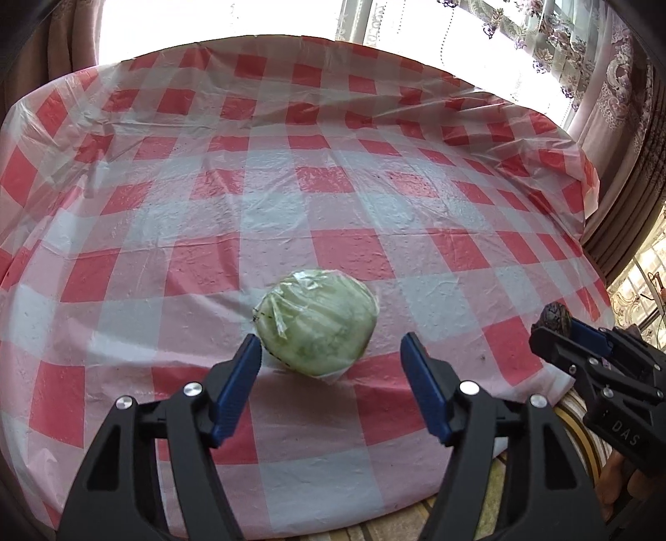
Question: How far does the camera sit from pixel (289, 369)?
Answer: 13.4 centimeters.

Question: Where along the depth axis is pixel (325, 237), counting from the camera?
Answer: 20.7 centimeters.

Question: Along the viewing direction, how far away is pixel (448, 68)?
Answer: 46.8 centimeters.

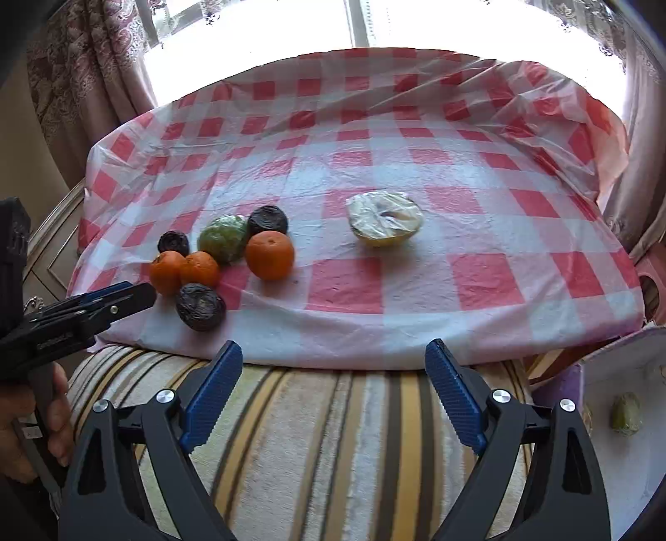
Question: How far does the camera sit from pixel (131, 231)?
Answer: 33.7 centimeters.

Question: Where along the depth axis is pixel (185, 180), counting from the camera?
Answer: 41.8 centimeters.

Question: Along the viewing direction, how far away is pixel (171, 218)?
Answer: 32.6 centimeters.

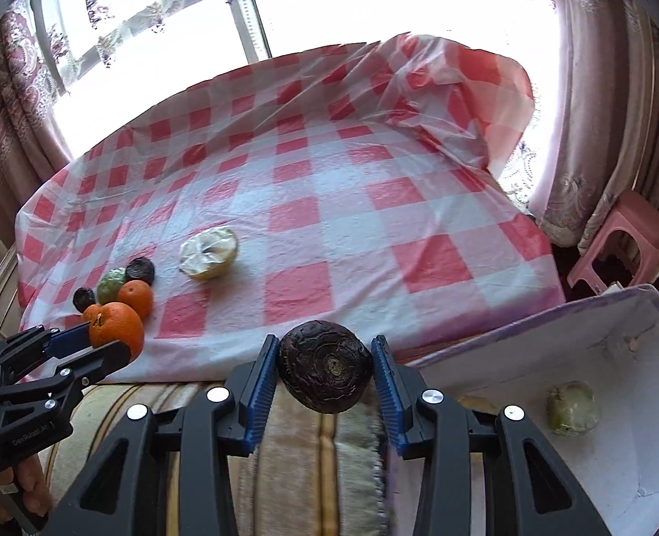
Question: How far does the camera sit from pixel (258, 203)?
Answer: 33.5 centimeters.

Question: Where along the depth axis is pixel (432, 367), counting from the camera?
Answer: 17.3 centimeters.

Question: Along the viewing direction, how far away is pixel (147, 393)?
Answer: 18.0 centimeters.

